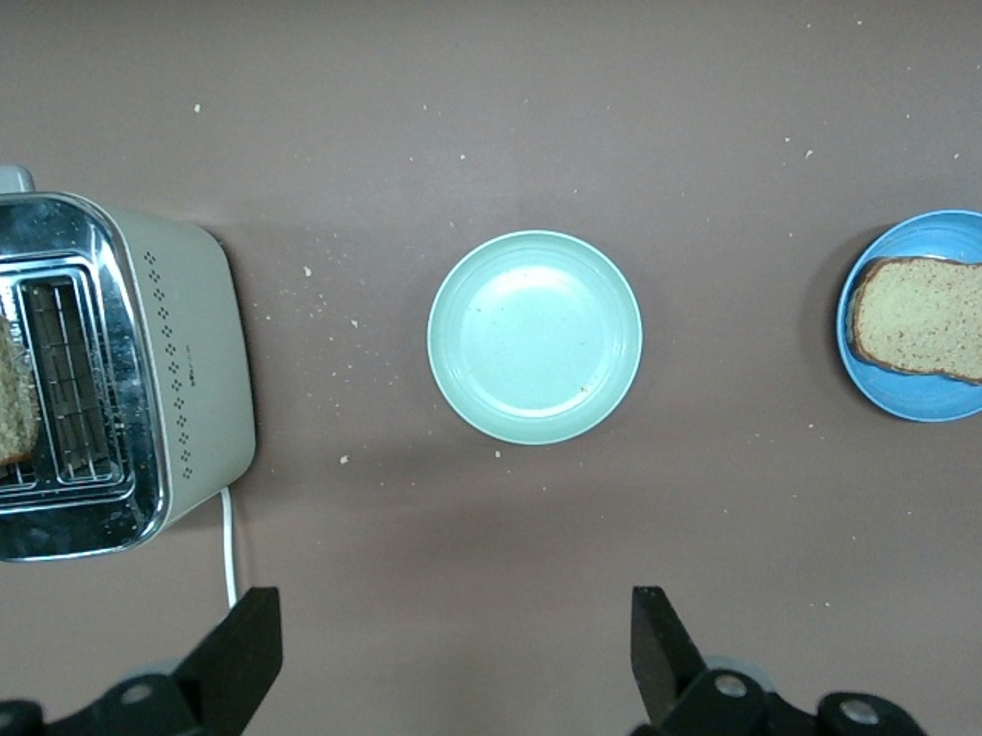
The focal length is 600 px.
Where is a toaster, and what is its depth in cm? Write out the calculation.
Position in the image: (120, 310)
Edge pixels: (127, 212), (127, 548)
Span in the image = 548 - 212 = 336 px
Real span ≈ 23.3 cm
Distance from the camera = focal length · real span / span in the image = 600 · 23.3 / 336 = 41.6 cm
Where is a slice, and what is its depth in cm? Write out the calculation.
Position in the image: (915, 307)
Edge pixels: (915, 258), (915, 373)
Span in the image = 373 - 258 = 115 px
Real span ≈ 10.7 cm
Distance from the camera = focal length · real span / span in the image = 600 · 10.7 / 115 = 55.8 cm
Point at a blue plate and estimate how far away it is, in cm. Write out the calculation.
Position in the image: (533, 336)
Edge pixels: (428, 338), (642, 338)
Span in the image = 642 - 428 = 214 px
Real span ≈ 19.7 cm
Distance from the camera = focal length · real span / span in the image = 600 · 19.7 / 214 = 55.2 cm
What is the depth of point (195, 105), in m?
0.542
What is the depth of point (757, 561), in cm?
60.3
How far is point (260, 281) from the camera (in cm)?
56.3
